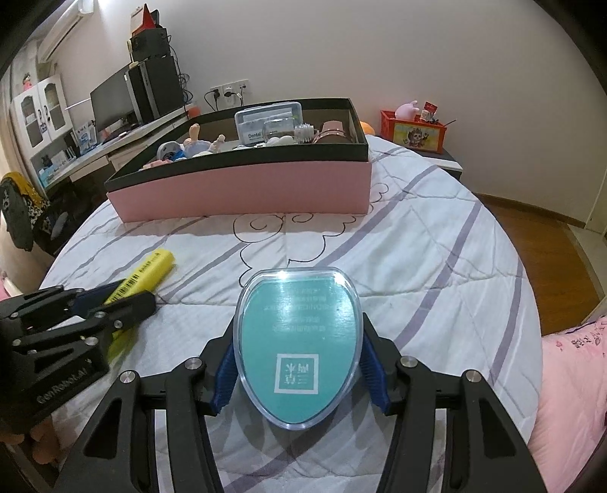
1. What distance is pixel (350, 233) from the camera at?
I'd estimate 17 centimeters.
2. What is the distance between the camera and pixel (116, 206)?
21 centimeters, roughly.
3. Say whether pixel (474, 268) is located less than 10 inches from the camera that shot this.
yes
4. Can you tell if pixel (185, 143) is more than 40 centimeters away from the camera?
no
